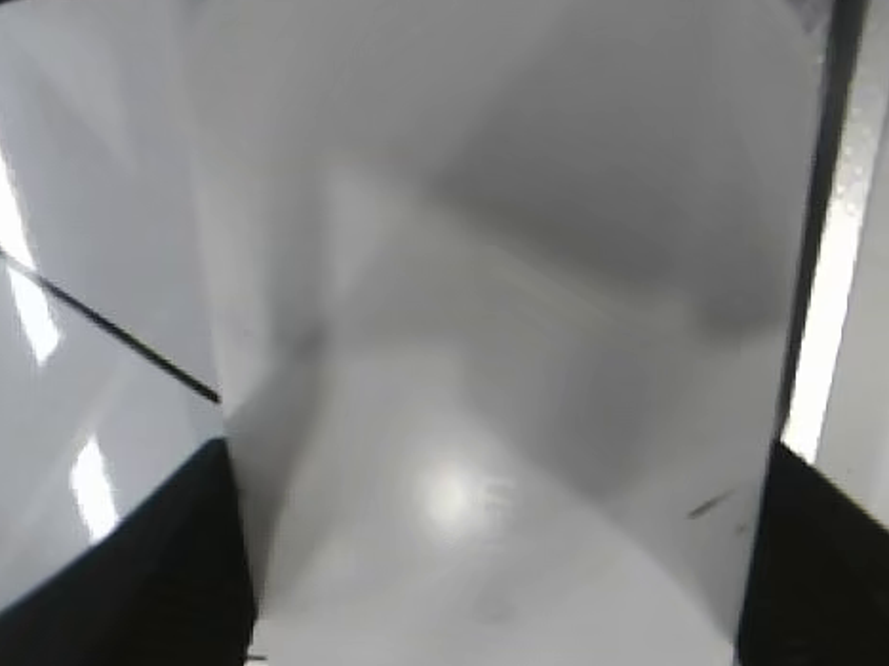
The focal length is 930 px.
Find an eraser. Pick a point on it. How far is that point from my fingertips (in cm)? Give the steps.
Where the fingertips would meet: pixel (492, 497), depth ≈ 12.1 cm
Eraser: pixel (493, 358), depth ≈ 9.5 cm
Ahead = object depth - fingertip depth = 9.5 - 12.1 = -2.6 cm
Right of the fingertips ≈ 0.0 cm
Down from the fingertips ≈ -2.0 cm
Total distance = √(ahead² + right² + down²) = √((-2.6)² + 0.0² + (-2.0)²) = 3.3 cm
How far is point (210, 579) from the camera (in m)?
0.097
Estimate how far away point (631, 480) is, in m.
0.101
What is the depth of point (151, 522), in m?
0.095
